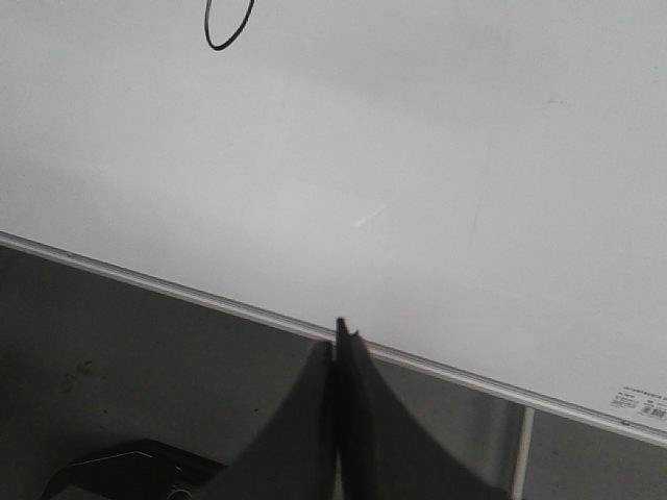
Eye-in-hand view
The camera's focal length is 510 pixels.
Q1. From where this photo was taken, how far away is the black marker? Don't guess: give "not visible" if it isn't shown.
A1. not visible

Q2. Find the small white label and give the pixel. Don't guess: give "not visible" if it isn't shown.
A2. (x=637, y=401)

